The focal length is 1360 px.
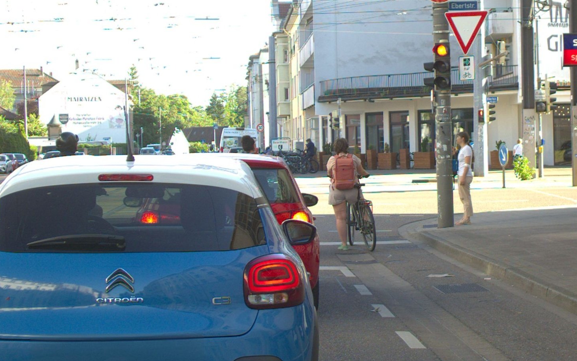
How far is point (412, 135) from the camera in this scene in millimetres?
71399

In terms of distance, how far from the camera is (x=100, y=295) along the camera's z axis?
18.4 feet

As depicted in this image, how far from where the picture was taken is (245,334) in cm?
566

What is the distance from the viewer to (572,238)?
18.8m

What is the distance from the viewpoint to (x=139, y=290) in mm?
5603

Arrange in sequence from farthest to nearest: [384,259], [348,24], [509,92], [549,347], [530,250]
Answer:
[348,24]
[509,92]
[384,259]
[530,250]
[549,347]

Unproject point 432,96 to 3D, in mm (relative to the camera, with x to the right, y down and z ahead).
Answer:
(7076, -4095, 66500)

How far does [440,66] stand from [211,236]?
69.2 metres

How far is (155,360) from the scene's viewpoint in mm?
5559

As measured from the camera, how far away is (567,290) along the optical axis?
13.0 m

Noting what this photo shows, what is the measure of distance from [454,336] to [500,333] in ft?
1.23

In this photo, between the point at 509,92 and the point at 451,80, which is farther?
the point at 451,80

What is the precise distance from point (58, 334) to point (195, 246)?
2.21 feet

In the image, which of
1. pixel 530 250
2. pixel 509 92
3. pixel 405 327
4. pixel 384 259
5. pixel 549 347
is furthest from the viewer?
pixel 509 92

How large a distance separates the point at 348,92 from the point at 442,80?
5.20 meters

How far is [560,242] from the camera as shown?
60.1 feet

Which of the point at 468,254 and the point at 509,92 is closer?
the point at 468,254

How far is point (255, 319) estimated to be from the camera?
568 centimetres

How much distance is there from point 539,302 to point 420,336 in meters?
2.37

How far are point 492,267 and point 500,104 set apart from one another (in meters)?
42.5

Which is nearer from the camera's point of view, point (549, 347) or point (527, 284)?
point (549, 347)

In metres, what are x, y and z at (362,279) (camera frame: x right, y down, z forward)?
(0.88, 1.16, 16.05)

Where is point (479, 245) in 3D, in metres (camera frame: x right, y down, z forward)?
(2.62, 0.89, 18.59)
